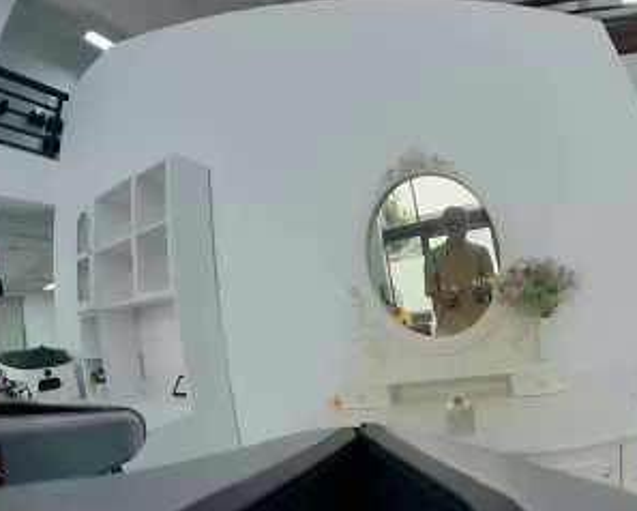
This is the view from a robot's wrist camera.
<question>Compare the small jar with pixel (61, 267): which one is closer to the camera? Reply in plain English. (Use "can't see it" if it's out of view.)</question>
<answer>Going with the small jar.</answer>
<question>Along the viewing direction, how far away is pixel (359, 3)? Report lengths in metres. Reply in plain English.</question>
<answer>About 1.32 m from the camera.</answer>
